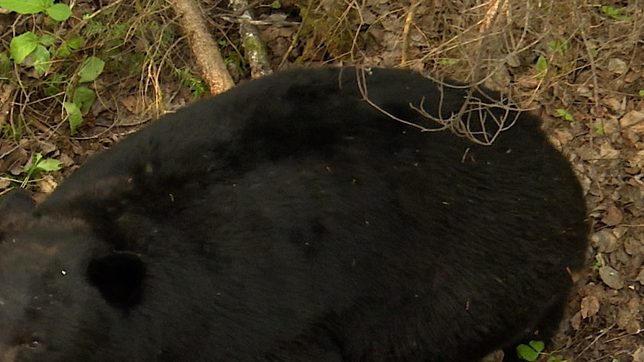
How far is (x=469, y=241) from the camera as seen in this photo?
13.9ft

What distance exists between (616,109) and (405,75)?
2077mm

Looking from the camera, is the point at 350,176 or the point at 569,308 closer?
the point at 350,176

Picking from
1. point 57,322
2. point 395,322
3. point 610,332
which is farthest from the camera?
point 610,332

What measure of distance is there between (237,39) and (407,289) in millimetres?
2213

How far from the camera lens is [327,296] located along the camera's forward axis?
157 inches

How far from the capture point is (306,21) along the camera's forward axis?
555 centimetres

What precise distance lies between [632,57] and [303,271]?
3048 mm

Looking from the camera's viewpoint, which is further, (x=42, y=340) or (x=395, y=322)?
(x=395, y=322)

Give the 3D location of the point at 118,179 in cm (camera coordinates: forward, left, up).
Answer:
(390, 86, 1)

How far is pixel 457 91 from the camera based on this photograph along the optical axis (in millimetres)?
4257

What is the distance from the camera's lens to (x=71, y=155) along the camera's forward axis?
5.27m

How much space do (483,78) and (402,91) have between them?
37 centimetres

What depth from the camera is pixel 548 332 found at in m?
5.06

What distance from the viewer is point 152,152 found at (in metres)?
3.94

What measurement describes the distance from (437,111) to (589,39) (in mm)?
777

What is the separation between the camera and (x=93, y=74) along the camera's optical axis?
17.5 feet

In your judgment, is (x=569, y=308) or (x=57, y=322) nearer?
(x=57, y=322)

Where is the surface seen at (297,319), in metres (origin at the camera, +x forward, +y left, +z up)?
(3.95, 0.10, -0.59)

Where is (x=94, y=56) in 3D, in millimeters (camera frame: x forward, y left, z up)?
(5388, 1322, 725)

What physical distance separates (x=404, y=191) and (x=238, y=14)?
6.99 feet

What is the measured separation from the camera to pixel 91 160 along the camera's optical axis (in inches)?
162

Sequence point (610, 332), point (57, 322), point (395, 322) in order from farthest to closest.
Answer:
point (610, 332) > point (395, 322) > point (57, 322)
